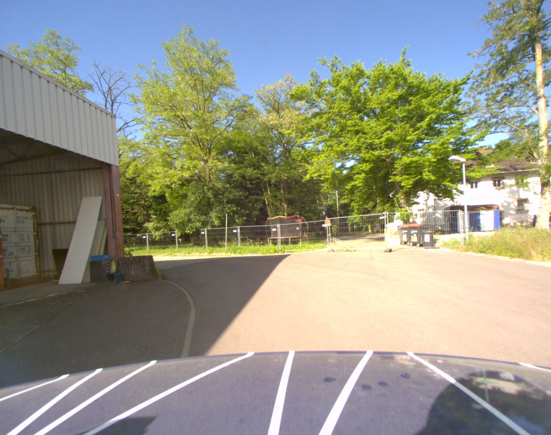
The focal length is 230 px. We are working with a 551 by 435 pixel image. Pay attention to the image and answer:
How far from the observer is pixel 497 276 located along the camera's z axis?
6264 mm

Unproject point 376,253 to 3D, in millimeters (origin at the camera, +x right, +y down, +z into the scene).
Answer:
(6090, 2169, 13249)

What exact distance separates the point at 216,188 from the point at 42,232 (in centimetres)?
1137

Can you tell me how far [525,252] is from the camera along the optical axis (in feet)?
23.7

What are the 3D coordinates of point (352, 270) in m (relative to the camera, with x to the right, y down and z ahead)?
(2.94, 2.02, 8.35)

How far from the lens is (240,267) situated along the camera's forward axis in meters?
10.5

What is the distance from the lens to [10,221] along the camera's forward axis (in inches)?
317

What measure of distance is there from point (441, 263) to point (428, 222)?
26.0 metres

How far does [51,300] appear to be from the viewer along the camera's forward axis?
611 cm

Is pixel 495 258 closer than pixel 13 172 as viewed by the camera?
Yes

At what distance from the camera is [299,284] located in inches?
272

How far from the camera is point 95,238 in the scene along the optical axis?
8.05 meters

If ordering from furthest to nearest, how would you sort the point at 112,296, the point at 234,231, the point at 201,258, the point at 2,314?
the point at 234,231 > the point at 201,258 > the point at 112,296 > the point at 2,314

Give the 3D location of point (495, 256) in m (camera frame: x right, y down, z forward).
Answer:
(8.64, 1.50, 8.29)

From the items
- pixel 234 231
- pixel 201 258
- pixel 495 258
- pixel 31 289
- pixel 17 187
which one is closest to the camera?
pixel 31 289

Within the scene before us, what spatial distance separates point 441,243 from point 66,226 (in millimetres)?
18479

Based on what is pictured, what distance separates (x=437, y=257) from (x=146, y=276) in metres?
12.5

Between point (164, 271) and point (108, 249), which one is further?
point (164, 271)

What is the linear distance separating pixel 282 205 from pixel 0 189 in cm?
2550

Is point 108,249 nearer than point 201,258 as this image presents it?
Yes

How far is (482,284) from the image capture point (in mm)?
5442

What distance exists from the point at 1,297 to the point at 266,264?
8.27 m

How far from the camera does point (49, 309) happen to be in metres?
5.54
